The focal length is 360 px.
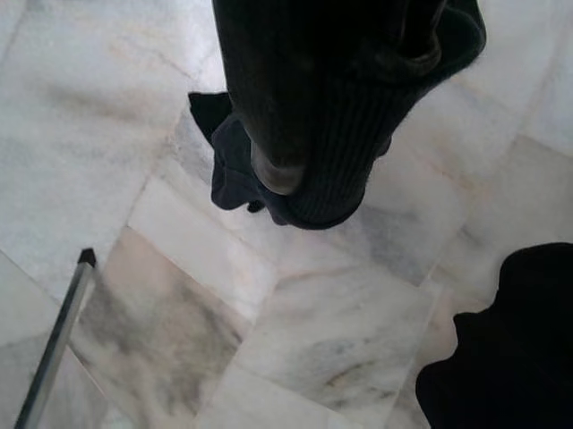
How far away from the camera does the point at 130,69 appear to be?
616 mm

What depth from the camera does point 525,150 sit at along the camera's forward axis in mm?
606

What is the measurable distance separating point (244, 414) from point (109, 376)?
282 millimetres

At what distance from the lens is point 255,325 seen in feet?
2.251

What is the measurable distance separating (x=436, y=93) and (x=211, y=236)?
0.463 m

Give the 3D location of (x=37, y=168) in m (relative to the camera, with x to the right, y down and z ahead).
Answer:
(-0.454, -0.094, 0.651)

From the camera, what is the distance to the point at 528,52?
58.5 cm

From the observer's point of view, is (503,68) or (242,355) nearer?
(503,68)

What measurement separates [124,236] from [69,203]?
0.117 metres

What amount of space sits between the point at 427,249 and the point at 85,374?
711 millimetres

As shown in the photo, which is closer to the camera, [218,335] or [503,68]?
[503,68]

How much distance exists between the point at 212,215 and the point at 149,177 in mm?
132

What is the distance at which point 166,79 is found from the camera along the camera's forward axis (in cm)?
61.8

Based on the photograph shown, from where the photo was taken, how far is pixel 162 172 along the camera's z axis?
2.111 ft

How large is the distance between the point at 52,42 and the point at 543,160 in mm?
862

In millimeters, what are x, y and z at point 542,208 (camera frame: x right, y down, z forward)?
(447, -20, 623)

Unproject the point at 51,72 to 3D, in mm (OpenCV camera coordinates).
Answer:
(-407, -256, 619)

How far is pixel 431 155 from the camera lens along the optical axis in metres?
0.616

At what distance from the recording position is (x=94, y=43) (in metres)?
0.608

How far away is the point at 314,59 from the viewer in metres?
0.083
